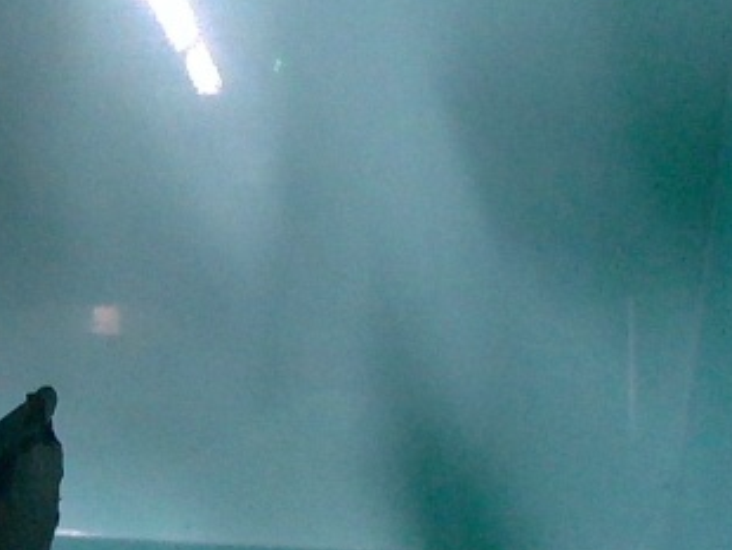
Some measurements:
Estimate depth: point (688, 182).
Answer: Depth: 0.162 m.
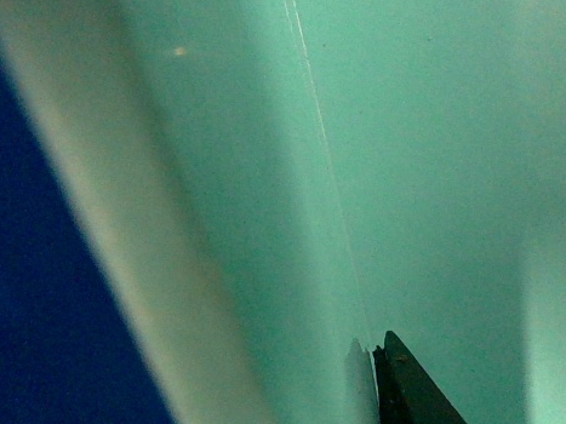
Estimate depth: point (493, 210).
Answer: Depth: 0.117 m.
